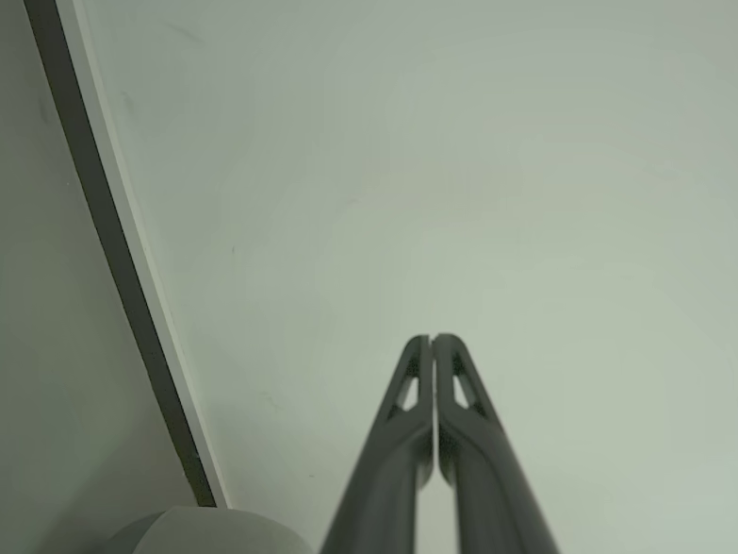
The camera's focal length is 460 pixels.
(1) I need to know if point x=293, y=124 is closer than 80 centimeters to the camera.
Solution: Yes
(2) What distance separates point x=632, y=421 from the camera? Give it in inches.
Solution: 29.1 inches
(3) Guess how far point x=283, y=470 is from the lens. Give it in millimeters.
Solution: 898 millimeters
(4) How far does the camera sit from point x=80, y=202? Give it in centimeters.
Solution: 69.5 centimeters
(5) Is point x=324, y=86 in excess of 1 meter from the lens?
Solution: No
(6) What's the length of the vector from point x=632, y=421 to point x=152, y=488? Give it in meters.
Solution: 0.864 meters
